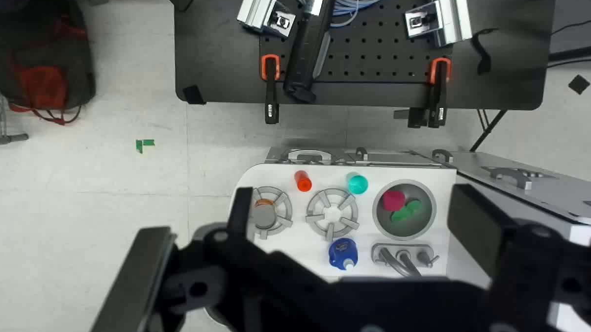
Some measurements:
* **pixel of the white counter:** <365, 216>
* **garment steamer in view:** no
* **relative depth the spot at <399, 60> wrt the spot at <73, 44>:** -2.1 feet
